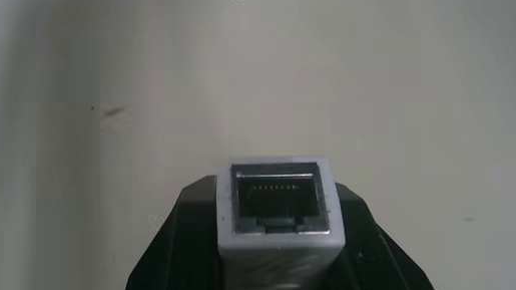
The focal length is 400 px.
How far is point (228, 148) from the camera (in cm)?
11.3
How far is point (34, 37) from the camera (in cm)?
13.9
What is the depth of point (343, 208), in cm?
7.4
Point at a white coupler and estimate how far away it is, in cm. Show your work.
Location: (280, 214)
Endpoints: (218, 233), (343, 230)
Apparent size = sqrt((343 - 218)^2 + (233 - 230)^2) = 125 px
Real size ≈ 2.1 cm
Depth = focal length * real size / apparent size = 400 * 2.1 / 125 = 6.7 cm
